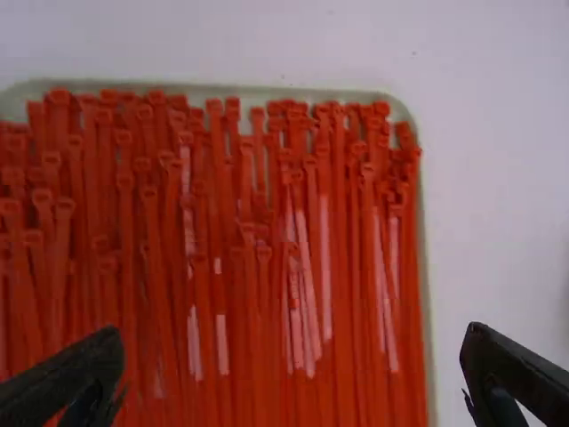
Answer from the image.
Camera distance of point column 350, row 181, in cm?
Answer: 23.4 centimeters.
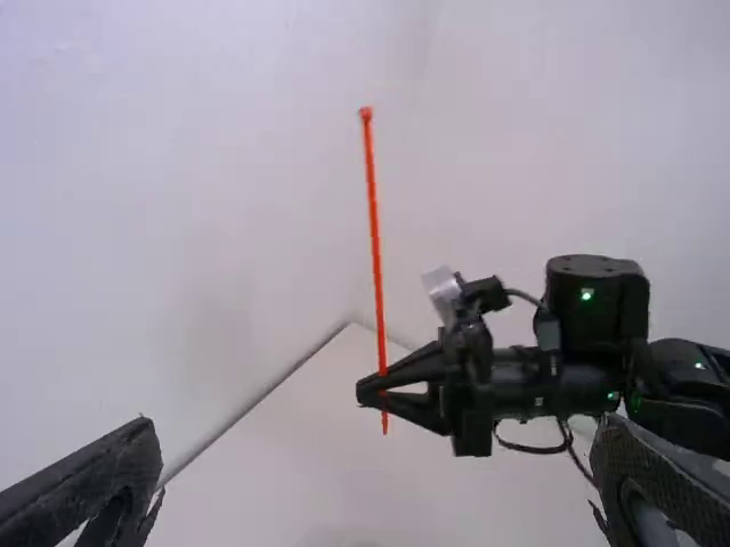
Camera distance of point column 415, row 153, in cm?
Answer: 94.6 centimeters.
